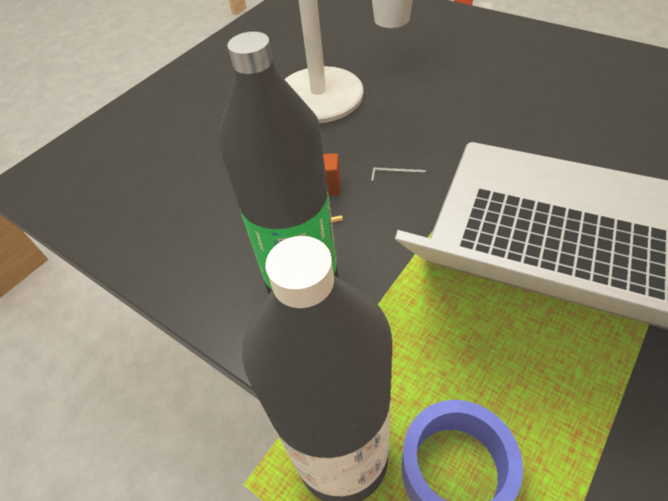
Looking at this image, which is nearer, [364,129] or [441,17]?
[364,129]

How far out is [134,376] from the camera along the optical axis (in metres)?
1.465

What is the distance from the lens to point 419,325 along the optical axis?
1.778 ft

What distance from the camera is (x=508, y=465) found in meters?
0.402

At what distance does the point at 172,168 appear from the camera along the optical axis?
2.443 ft

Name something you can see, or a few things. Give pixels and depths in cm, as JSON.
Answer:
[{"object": "laptop", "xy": [555, 231], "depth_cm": 59.2}, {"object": "bottle", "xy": [273, 154], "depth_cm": 37.8}]

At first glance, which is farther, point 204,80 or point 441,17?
point 441,17

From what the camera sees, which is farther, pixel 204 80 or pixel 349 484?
pixel 204 80

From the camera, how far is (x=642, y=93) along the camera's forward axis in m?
0.767

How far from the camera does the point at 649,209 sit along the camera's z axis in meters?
0.604

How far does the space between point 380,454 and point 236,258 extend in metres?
0.336

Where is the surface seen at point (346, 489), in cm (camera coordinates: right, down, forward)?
(1.0, 19.3, 38.7)

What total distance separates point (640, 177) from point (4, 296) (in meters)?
1.910

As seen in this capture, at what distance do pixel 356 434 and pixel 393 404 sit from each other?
0.680 feet

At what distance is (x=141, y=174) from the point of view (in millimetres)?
741

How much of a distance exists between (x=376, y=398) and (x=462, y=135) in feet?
1.843

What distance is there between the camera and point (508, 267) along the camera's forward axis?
1.196ft

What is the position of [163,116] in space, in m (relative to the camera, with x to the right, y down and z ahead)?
(-0.296, -0.232, 0.832)
